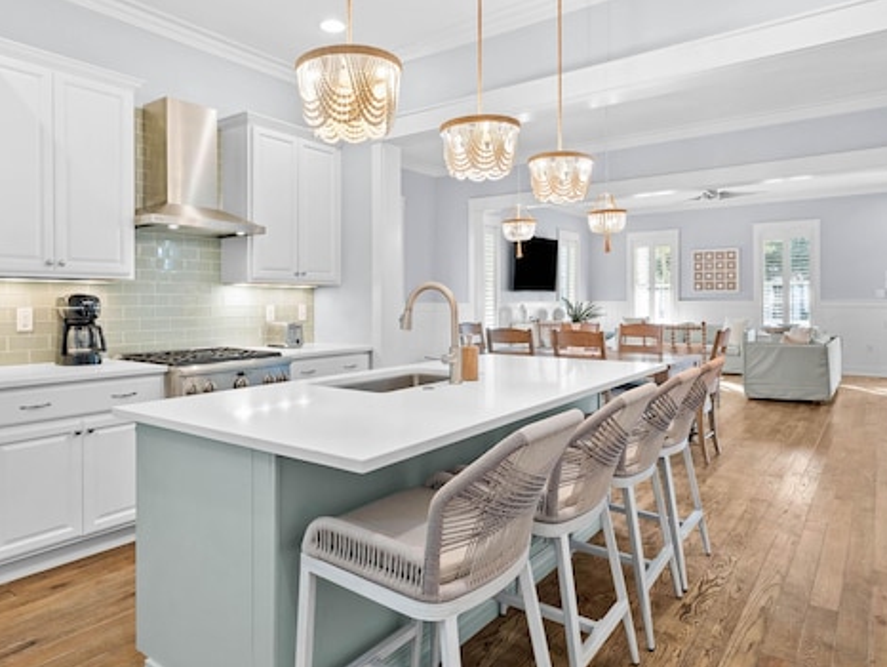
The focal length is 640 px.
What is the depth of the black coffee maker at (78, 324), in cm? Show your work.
Edge pixels: (82, 292), (82, 365)
Actual size ≈ 37.7 cm
Size in the image = 365 − 292 = 73 px
Distance from the camera = focal length × actual size / size in the image = 640 × 37.7 / 73 = 330.5 cm
